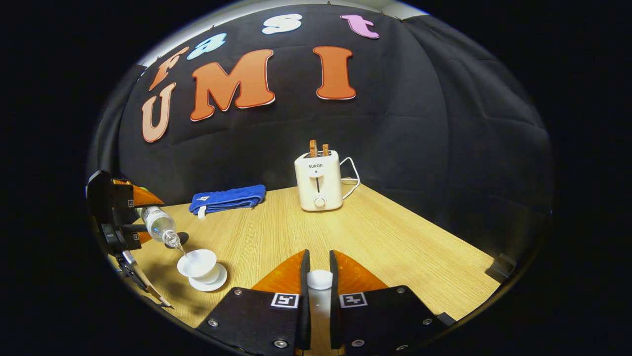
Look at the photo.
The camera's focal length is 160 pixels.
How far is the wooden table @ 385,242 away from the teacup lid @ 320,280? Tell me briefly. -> Looks like 23.8cm.
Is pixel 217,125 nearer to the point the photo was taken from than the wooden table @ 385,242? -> no
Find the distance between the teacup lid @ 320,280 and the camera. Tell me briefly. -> The teacup lid @ 320,280 sits about 8.7cm away.
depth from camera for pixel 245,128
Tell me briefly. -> The depth is 56.2cm.
